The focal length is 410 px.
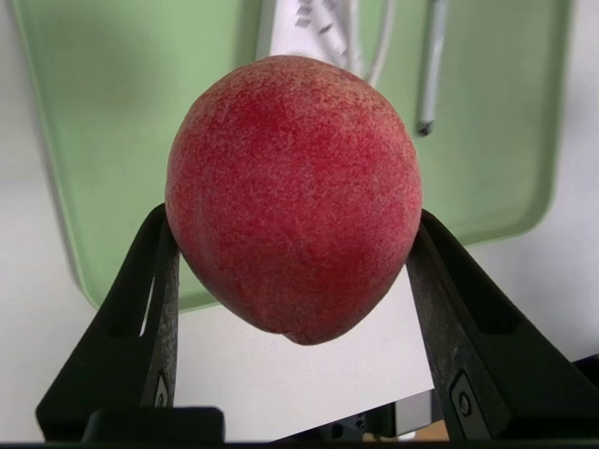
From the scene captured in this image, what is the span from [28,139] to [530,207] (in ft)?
1.282

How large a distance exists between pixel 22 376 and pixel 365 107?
0.902 ft

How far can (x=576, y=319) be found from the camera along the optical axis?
1.436 feet

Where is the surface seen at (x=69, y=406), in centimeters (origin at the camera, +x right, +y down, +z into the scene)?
(-3.9, 3.1, 6.4)

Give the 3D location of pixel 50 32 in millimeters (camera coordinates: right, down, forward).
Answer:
(-136, -105, 206)

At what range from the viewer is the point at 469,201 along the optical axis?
34.5 cm

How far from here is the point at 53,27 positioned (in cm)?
20.6

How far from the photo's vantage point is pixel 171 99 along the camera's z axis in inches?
9.40

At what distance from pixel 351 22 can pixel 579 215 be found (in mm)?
304

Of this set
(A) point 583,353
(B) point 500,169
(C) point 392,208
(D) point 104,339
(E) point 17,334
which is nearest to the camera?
(D) point 104,339

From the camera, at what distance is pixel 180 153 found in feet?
0.323

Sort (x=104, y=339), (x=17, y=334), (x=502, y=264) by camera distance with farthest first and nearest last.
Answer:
(x=502, y=264), (x=17, y=334), (x=104, y=339)

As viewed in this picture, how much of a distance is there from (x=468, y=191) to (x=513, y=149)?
0.172 ft

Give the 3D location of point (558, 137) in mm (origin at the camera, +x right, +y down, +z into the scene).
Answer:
(216, -73, 360)

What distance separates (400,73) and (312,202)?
0.784 ft

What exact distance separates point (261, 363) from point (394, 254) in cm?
23.8

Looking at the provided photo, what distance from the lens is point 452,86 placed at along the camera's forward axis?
12.31 inches

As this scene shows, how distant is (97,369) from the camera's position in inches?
2.76

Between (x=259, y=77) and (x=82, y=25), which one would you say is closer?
(x=259, y=77)

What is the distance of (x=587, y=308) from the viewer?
17.34 inches

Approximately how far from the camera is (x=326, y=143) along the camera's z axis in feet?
0.294

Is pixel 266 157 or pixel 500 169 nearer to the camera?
pixel 266 157

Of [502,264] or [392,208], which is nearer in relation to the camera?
[392,208]
